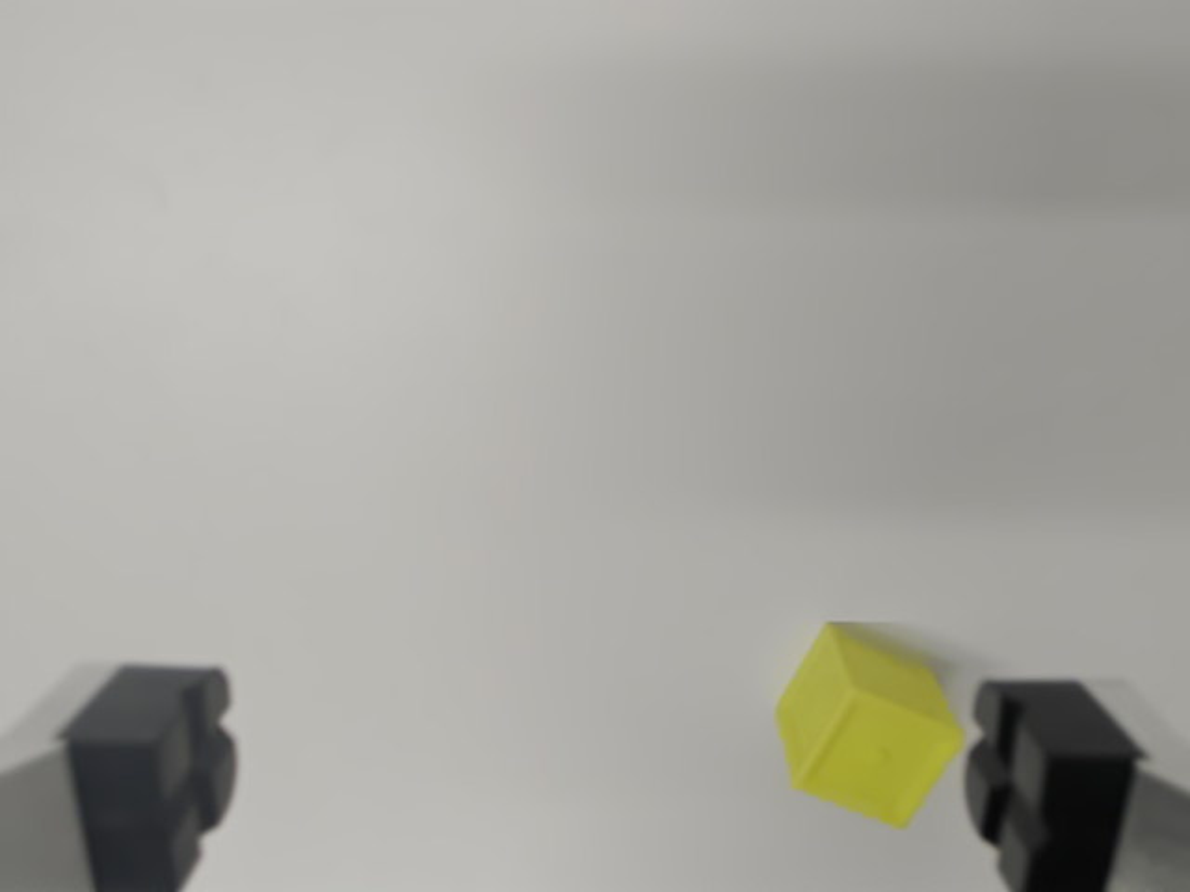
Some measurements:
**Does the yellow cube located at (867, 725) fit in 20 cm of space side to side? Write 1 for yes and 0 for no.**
1

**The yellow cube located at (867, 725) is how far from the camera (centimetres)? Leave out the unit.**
39.2

